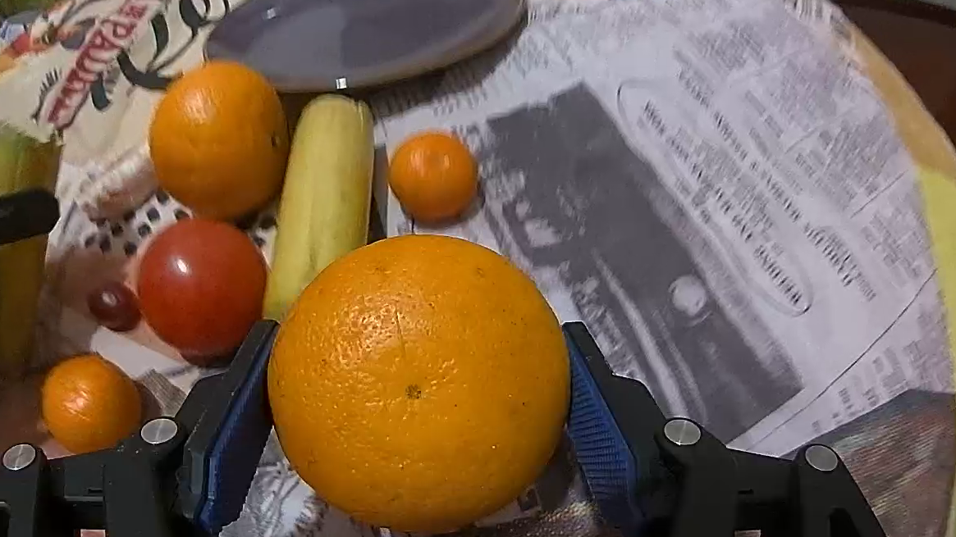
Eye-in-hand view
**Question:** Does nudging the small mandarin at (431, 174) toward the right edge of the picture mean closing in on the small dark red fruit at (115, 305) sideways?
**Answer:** no

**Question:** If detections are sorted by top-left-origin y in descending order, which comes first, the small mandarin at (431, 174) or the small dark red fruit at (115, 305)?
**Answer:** the small dark red fruit

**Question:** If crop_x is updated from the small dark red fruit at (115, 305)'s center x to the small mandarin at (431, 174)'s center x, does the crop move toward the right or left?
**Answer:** right

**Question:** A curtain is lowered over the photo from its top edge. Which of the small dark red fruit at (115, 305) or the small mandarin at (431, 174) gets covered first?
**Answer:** the small mandarin

